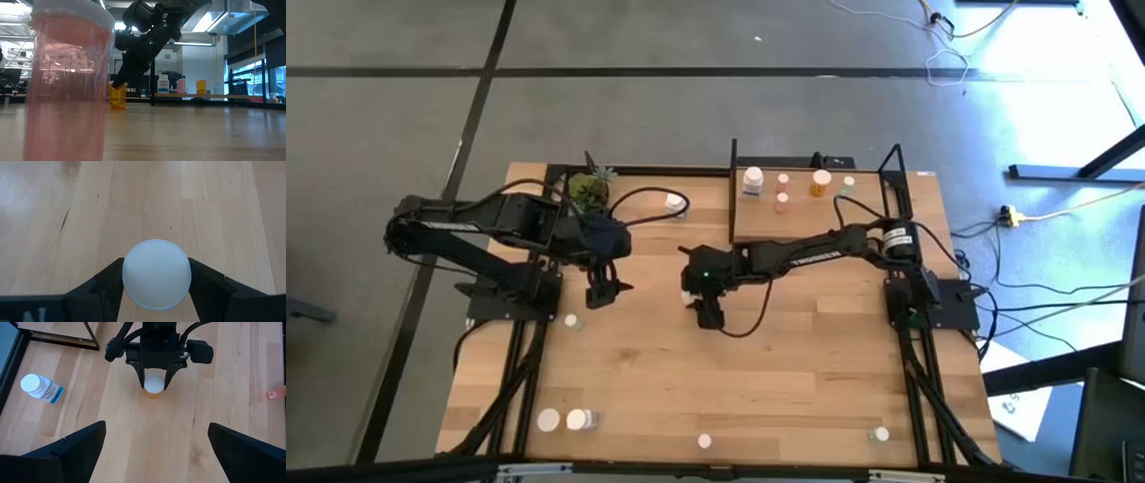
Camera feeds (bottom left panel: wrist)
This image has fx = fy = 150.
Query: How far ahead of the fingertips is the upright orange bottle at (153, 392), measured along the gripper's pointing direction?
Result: About 20.3cm.
